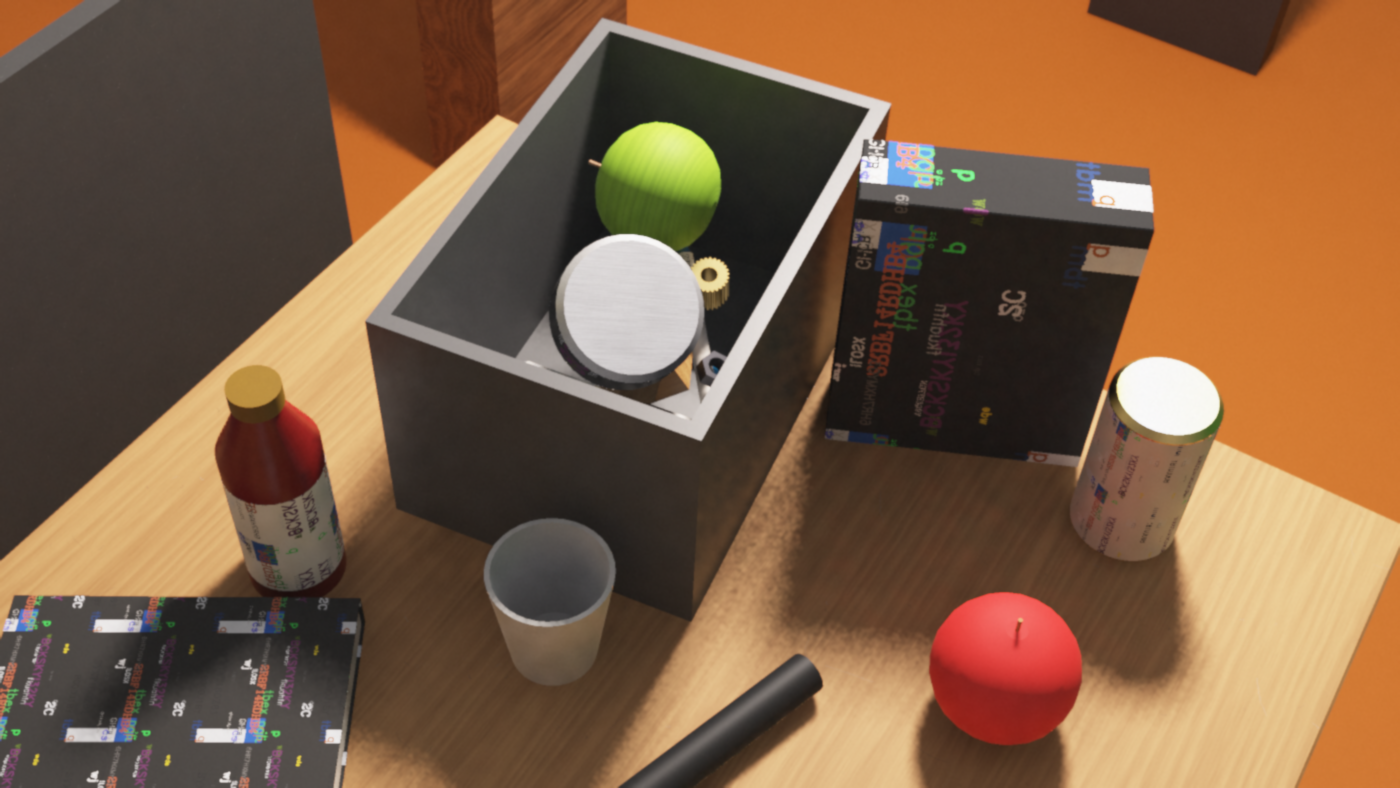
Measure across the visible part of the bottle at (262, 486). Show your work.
Physical size: about 5.6 cm
Opposite edges: (226, 494), (328, 472)
Size in pixels = sqrt((328 - 226)^2 + (494 - 472)^2) = 104 px
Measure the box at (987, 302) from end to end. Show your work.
Physical size: about 16.5 cm
Opposite edges: (843, 287), (1125, 318)
Size in pixels = sqrt((1125 - 843)^2 + (318 - 287)^2) = 284 px
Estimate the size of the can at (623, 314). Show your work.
Physical size: about 8.8 cm
Opposite edges: (571, 367), (680, 258)
Size in pixels = sqrt((680 - 571)^2 + (367 - 258)^2) = 154 px
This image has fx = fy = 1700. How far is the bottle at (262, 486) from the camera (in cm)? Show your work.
Depth = focal length * physical size / size in pixels = 1700 * 5.6 / 104 = 91.5 cm
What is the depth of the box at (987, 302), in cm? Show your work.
Depth = focal length * physical size / size in pixels = 1700 * 16.5 / 284 = 98.8 cm
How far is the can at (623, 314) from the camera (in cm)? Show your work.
Depth = focal length * physical size / size in pixels = 1700 * 8.8 / 154 = 97.1 cm
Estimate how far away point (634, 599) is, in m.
1.02
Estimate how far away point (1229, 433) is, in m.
2.27
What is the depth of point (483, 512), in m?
1.02
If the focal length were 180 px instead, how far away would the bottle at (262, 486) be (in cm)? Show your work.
Depth = focal length * physical size / size in pixels = 180 * 5.6 / 104 = 9.7 cm
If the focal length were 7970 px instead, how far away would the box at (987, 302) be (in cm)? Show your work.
Depth = focal length * physical size / size in pixels = 7970 * 16.5 / 284 = 463.0 cm
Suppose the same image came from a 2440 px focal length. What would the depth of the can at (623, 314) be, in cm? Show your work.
Depth = focal length * physical size / size in pixels = 2440 * 8.8 / 154 = 139.4 cm
